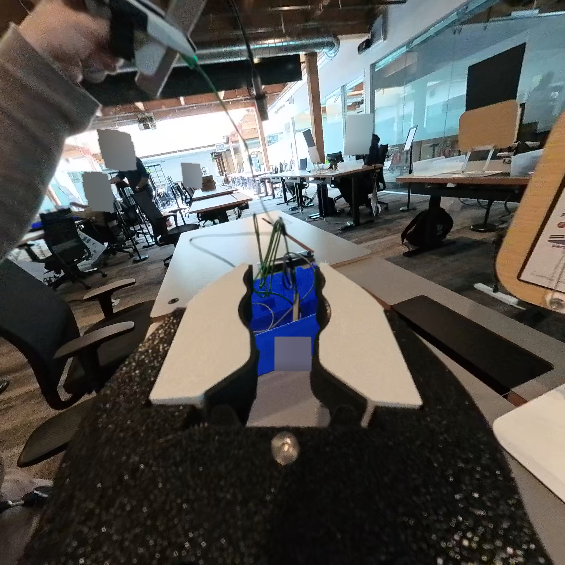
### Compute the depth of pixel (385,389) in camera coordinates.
approx. 6.5 cm

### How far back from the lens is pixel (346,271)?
approx. 76.4 cm

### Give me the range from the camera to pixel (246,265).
approx. 12.1 cm

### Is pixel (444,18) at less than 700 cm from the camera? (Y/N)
Y

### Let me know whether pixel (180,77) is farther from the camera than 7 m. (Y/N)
N

